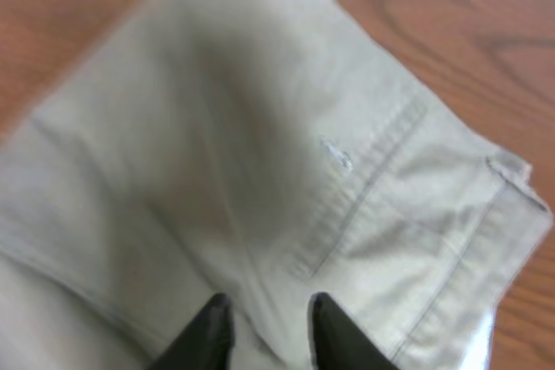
Measured left/right from the fingertips, the fabric at (242, 163) sits 1.8 cm to the left.
Looking through the camera, the fabric at (242, 163) is about 21.0 cm away.
